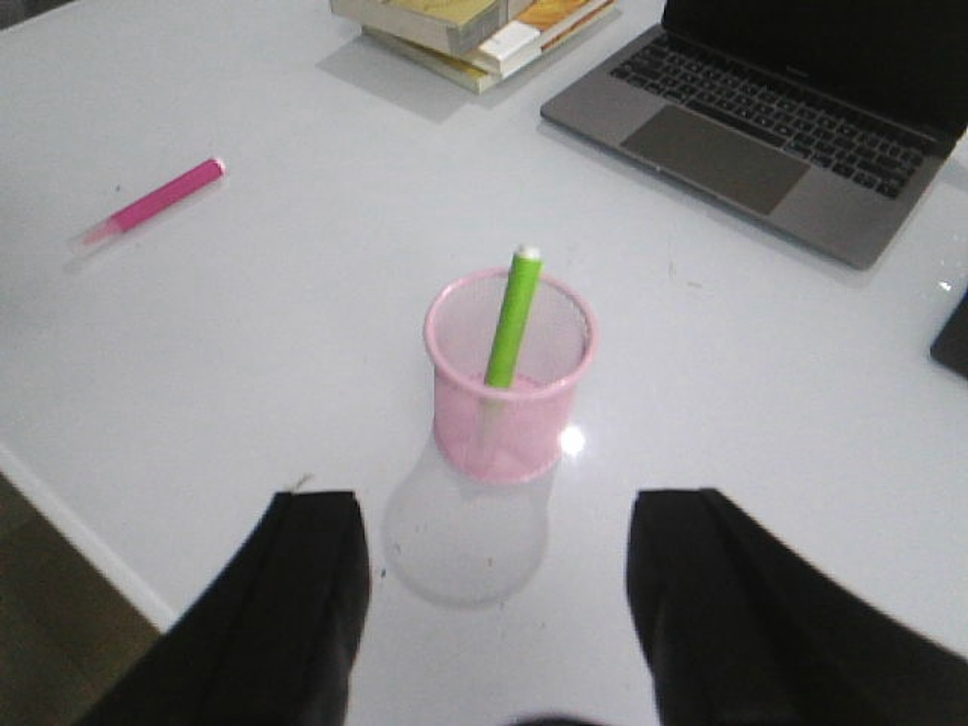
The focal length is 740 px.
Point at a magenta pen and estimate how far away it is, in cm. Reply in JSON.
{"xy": [106, 233], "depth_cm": 55.1}
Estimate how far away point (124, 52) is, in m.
0.703
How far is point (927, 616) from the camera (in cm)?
40.1
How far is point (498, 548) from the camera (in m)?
0.414
